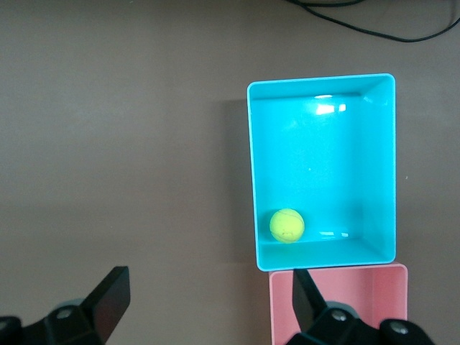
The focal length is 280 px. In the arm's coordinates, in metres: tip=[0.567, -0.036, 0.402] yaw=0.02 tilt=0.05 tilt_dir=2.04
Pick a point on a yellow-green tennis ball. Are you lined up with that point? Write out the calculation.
Yellow-green tennis ball: at (286, 222)
Going straight down, the gripper lands at: (228, 187)
Offset right in the image ≈ 0.108 m
Offset up in the image ≈ -0.058 m
Image right, in the arm's axes = (cos(yaw), sin(yaw)) = (cos(0.02), sin(0.02)) = (1.000, 0.020)
Image up, in the arm's axes = (-sin(yaw), cos(yaw)) = (-0.020, 1.000)
Move = offset right × image right + offset up × image up = 0.108 × (1.000, 0.020) + (-0.058) × (-0.020, 1.000) = (0.109, -0.056) m
New position = tip + move = (0.567, -0.036) + (0.109, -0.056) = (0.676, -0.092) m
Distance to move = √(0.109² + (-0.056)²) = 0.123 m
Lined up (within 0.02 m)? 0.123 ≥ 0.02, so no
